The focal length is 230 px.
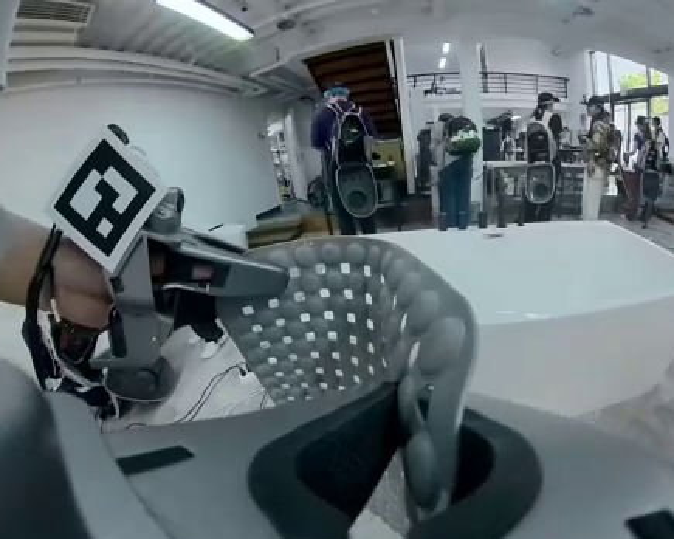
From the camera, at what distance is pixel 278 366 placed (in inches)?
9.92

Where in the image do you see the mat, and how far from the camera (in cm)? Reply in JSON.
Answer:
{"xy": [335, 313], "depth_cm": 20.9}

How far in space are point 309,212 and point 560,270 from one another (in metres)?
3.610

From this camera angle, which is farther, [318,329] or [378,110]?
[378,110]

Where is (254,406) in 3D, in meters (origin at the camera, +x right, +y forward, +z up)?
(-0.419, 1.056, -0.646)

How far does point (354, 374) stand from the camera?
210 mm

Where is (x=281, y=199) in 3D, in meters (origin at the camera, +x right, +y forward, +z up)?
(-1.191, 4.872, 1.445)

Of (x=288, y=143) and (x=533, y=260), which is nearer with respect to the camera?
(x=533, y=260)

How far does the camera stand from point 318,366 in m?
0.223

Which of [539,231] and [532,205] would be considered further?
[532,205]

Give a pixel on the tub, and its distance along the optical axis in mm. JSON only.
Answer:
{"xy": [583, 298], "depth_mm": 391}

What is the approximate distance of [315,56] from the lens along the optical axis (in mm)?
2814

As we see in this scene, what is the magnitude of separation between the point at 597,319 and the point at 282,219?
3.959 metres

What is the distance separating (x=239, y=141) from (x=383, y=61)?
102.43 inches

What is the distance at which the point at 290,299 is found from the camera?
0.235 metres

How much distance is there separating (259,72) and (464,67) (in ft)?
9.158

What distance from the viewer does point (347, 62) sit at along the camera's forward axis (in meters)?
2.953

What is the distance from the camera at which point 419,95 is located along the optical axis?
304.2 cm

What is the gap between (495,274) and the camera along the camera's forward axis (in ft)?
2.018
